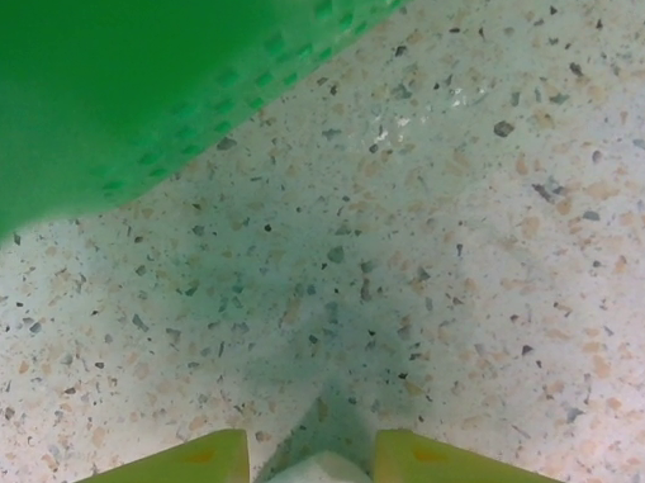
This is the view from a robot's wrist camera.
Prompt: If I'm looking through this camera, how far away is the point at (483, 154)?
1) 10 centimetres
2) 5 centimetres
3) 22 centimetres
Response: 1) 10 centimetres

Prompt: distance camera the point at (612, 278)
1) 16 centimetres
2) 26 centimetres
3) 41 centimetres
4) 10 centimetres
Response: 4) 10 centimetres

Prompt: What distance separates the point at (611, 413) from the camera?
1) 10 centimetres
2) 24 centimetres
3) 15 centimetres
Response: 1) 10 centimetres

